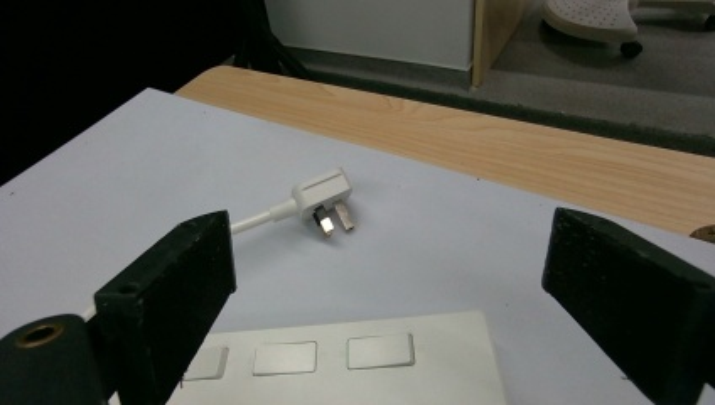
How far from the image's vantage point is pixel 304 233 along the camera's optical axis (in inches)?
9.79

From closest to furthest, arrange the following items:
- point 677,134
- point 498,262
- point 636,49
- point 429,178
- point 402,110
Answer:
1. point 498,262
2. point 429,178
3. point 402,110
4. point 677,134
5. point 636,49

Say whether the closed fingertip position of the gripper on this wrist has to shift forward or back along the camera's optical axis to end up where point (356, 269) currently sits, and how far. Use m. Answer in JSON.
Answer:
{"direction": "forward", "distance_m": 0.110}

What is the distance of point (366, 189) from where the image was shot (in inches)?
10.45

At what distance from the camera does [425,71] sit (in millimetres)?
1404

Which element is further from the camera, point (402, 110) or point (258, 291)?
point (402, 110)

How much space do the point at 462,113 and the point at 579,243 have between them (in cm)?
27.0

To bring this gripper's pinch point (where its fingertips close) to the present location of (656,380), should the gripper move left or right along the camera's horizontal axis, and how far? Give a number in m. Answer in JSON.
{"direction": "right", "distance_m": 0.048}

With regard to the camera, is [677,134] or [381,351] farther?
[677,134]

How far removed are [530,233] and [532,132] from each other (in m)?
0.123

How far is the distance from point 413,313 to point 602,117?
4.021 ft

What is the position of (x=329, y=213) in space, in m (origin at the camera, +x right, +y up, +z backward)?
(-0.019, -0.008, -0.253)

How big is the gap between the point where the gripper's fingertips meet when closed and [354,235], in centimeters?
12.9

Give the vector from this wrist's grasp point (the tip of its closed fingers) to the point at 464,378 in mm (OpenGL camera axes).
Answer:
(35, -66, -37)

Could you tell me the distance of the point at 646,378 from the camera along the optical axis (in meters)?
0.071

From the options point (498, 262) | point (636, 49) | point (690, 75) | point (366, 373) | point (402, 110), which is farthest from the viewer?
point (636, 49)

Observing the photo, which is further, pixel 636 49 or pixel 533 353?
pixel 636 49

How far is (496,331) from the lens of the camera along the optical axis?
184mm

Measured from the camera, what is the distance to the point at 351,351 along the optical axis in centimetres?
16.5

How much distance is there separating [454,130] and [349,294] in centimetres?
18.4

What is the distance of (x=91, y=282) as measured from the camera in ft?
0.831

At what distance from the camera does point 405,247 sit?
0.227m

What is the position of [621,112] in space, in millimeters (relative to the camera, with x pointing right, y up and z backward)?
(821, 279, -1128)

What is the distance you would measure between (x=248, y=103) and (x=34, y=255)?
0.788 feet

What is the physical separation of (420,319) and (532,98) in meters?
1.283

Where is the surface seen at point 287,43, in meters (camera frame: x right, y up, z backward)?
(-0.308, 0.707, -1.624)

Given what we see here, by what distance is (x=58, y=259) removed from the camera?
0.275 metres
